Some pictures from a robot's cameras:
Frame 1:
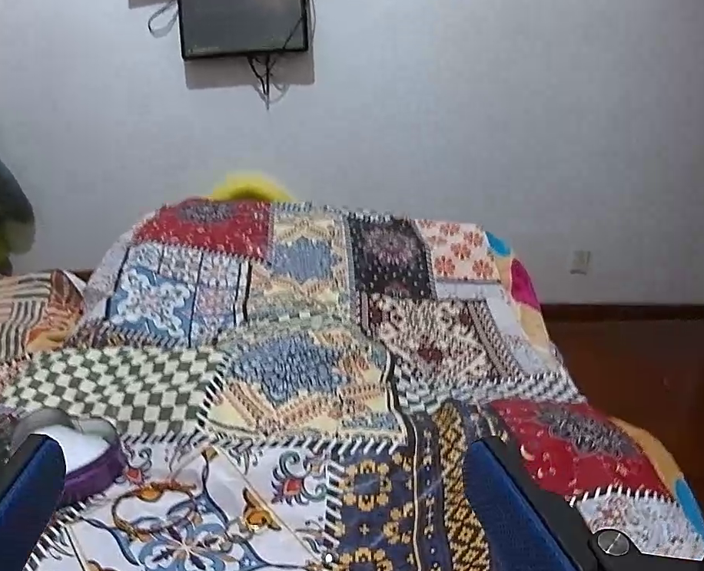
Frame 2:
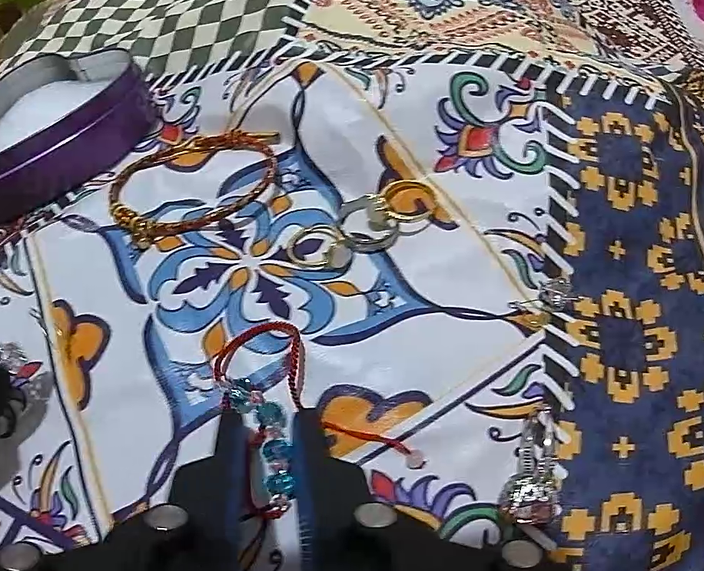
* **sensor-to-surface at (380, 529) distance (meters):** 0.07
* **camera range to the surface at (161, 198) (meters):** 0.17
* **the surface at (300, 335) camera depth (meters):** 0.13
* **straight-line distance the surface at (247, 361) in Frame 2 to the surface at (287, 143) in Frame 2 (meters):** 0.09
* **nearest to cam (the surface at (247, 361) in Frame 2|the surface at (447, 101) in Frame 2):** surface at (247, 361) in Frame 2
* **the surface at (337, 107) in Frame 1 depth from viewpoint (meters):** 1.46
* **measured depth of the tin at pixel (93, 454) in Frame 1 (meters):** 0.32
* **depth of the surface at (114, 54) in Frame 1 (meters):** 1.32
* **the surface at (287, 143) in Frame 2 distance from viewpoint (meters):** 0.18
